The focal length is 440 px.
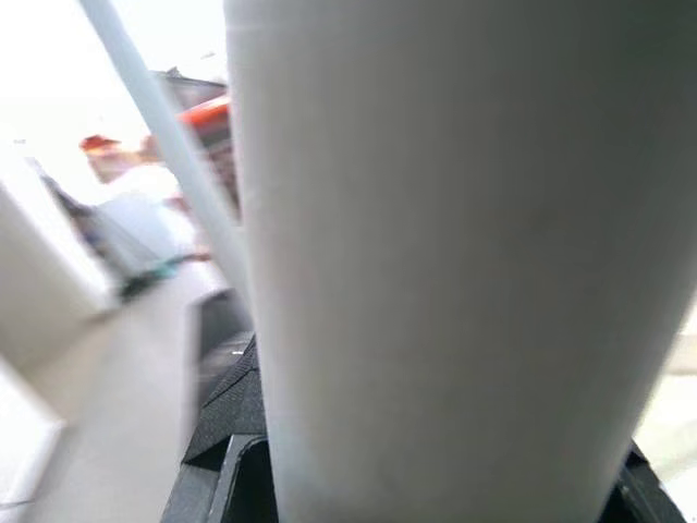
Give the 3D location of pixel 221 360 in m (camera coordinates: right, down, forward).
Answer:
(-0.162, 0.130, 0.554)

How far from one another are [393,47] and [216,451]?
0.06 meters

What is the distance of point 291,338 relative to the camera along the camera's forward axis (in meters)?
0.06

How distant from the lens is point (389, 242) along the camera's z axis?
5.1 centimetres

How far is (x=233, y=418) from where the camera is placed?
70mm

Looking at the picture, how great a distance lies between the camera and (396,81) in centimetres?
4.7

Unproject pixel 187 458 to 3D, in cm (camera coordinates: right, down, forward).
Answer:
(-2.4, 3.0, 6.6)

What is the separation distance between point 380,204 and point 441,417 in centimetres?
2.8

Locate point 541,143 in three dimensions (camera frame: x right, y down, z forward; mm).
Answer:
(20, -12, 46)

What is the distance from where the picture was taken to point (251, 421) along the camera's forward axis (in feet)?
0.23

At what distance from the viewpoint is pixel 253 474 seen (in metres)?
0.07

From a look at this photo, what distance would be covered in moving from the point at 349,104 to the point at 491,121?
0.050 feet

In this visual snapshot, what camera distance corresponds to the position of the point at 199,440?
0.07 m

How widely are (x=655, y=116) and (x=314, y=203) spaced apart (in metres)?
0.04

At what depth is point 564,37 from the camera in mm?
44

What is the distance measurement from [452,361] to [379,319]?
1.0 centimetres

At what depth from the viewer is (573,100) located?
4.5cm

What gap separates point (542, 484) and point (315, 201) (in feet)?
0.16
